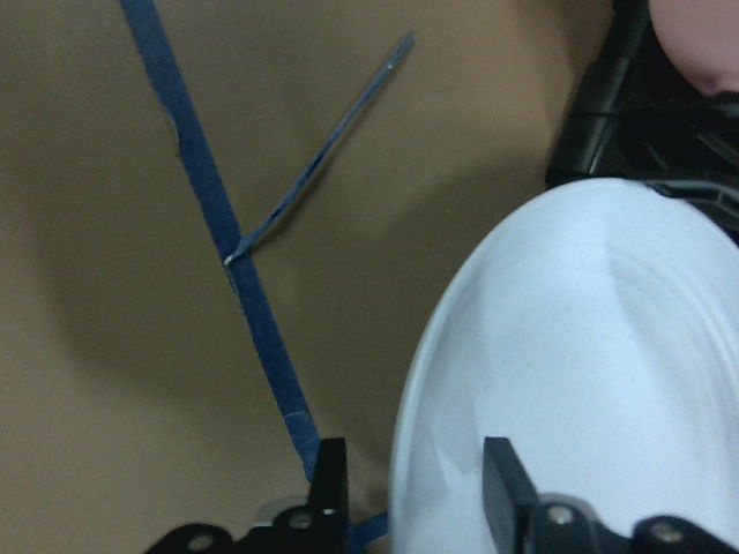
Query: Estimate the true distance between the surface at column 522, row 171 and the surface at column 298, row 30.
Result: about 100 mm
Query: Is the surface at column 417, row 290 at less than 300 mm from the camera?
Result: yes
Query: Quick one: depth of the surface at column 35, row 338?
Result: about 173 mm
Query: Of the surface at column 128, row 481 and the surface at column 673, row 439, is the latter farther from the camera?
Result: yes
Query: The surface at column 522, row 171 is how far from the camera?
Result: about 214 mm
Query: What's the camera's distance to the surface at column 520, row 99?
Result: about 210 mm
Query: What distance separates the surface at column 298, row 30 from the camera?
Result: about 184 mm
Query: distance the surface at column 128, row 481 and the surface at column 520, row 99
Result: about 202 mm
